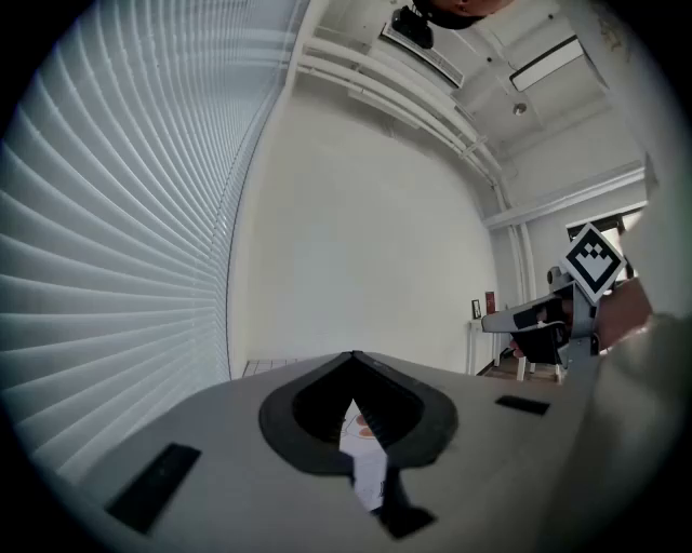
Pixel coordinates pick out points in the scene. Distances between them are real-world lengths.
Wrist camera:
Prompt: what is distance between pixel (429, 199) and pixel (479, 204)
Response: 1.40 m.

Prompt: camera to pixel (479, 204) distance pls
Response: 2.01 m.

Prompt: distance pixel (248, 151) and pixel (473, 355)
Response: 2.34 m.

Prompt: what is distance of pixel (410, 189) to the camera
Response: 1.32 m.

